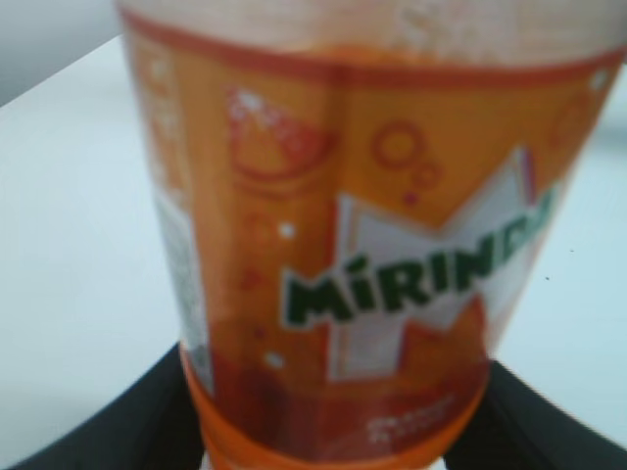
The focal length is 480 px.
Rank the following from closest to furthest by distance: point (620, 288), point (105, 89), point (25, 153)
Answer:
point (620, 288)
point (25, 153)
point (105, 89)

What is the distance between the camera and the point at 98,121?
0.376 m

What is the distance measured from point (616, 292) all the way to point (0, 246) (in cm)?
31.9

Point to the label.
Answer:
[372,246]

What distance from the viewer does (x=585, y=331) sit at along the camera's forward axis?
0.767 feet

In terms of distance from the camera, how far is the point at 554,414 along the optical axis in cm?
8.1

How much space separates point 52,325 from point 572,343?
0.231 meters

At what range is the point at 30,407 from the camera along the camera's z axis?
0.564 feet

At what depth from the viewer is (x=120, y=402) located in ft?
0.277

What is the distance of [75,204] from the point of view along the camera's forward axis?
0.284 metres

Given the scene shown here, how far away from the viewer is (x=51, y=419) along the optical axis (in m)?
0.169

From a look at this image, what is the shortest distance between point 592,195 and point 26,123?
16.37 inches

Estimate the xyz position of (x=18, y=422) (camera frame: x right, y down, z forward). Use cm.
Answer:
(-10.2, 7.0, 16.8)

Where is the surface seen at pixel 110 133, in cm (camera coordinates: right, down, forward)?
(-15.1, -6.3, 36.1)

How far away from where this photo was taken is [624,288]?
0.848 feet

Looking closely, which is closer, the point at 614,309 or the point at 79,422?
the point at 79,422

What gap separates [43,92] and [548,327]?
42.4 centimetres

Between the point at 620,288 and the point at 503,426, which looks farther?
the point at 620,288
